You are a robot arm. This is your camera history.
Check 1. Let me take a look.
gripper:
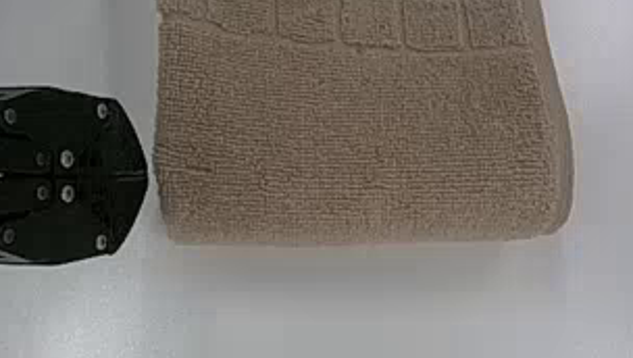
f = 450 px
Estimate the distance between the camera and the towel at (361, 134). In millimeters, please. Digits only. 198
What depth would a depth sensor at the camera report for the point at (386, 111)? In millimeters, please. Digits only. 202
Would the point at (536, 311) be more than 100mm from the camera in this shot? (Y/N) Y
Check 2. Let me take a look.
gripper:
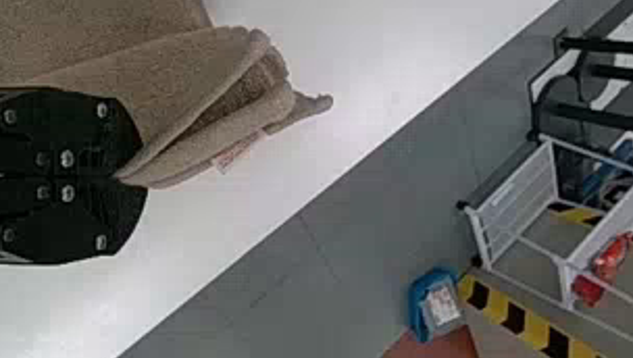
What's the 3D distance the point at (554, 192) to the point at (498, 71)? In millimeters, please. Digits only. 795
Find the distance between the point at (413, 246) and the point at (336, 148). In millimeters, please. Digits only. 1527
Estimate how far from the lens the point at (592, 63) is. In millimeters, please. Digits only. 2161
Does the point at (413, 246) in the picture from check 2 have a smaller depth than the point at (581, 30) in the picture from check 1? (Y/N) N
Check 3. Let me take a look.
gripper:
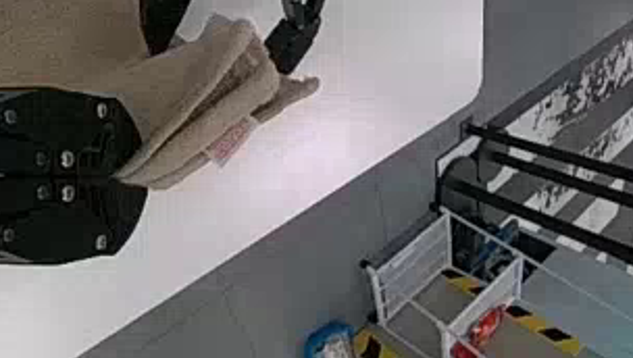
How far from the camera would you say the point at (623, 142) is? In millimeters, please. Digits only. 3931
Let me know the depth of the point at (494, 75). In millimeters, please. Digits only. 2276
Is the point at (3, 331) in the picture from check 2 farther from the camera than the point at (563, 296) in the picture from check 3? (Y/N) N
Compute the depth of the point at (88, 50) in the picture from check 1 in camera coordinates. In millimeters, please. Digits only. 232
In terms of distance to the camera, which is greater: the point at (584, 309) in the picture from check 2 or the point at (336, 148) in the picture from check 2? point at (584, 309) in the picture from check 2
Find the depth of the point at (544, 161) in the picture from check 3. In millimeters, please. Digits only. 2970
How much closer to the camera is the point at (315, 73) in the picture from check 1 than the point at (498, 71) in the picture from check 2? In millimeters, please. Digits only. 1658
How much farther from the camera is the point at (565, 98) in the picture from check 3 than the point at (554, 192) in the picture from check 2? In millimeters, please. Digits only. 602
